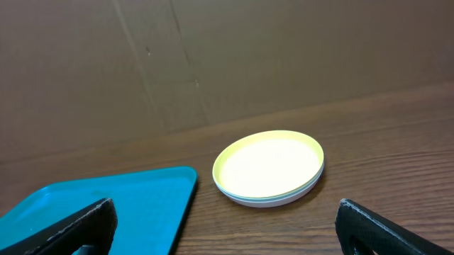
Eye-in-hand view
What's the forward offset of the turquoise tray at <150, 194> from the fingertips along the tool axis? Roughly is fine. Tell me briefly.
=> Around 0.27 meters forward.
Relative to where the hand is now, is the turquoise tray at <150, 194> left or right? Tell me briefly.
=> From what I can see, left.
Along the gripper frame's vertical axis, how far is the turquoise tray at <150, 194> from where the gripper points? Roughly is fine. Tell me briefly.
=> Shift 0.22 meters down.
